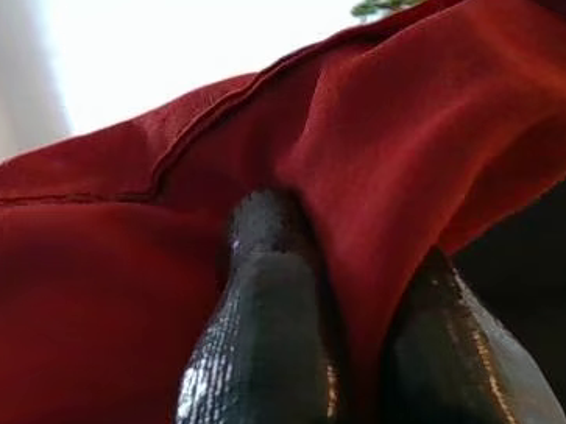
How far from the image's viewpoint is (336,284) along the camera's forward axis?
0.07 m

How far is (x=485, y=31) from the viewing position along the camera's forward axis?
0.265 ft

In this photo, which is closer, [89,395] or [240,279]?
[240,279]

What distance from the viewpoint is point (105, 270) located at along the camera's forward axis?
10.2 centimetres

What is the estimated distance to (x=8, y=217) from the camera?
0.344ft

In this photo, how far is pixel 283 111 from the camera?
0.10 metres

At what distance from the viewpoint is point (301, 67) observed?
100mm

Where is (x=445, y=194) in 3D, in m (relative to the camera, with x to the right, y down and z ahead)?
(0.018, -0.002, 0.069)

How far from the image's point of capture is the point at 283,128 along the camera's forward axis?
0.330 feet

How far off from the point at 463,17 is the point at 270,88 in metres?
0.03

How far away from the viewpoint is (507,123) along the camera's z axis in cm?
7.6

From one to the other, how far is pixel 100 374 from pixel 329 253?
0.144 feet

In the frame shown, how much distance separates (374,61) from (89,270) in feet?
0.18

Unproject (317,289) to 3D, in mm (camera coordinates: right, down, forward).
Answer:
(3, 8, 62)

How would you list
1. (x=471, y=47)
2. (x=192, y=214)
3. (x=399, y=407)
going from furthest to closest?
(x=192, y=214), (x=471, y=47), (x=399, y=407)

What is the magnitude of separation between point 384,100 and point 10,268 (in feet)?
0.21

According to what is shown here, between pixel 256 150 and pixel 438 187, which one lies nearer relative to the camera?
pixel 438 187

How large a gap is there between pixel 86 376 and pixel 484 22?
0.07 metres

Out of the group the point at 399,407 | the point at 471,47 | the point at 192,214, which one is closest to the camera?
the point at 399,407

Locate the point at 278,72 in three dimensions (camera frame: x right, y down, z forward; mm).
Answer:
(-1, -22, 102)

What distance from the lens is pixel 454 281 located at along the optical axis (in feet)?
0.21

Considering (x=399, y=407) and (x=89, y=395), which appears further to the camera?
(x=89, y=395)

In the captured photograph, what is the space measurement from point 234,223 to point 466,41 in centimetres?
3.9
